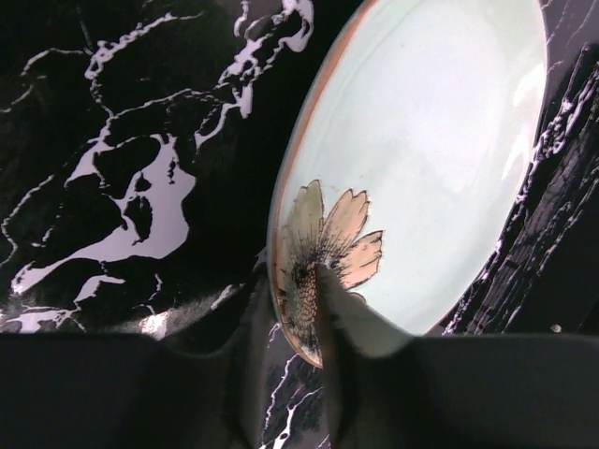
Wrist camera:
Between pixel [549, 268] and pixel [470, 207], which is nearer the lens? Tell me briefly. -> Pretty sure it's pixel [470, 207].
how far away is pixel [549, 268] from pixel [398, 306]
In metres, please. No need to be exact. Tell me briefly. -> Roughly 0.27 m.
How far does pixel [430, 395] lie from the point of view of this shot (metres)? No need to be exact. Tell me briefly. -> It's 0.03 m away.
